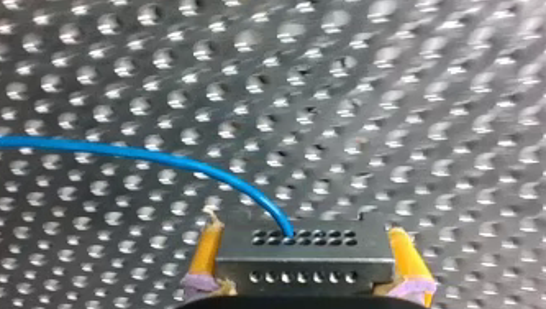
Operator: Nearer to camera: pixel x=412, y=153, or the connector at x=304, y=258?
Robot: connector at x=304, y=258
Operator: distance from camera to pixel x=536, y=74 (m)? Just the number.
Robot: 0.212
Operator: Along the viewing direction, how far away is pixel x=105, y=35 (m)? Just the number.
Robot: 0.235
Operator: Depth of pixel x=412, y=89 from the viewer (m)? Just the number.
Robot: 0.224
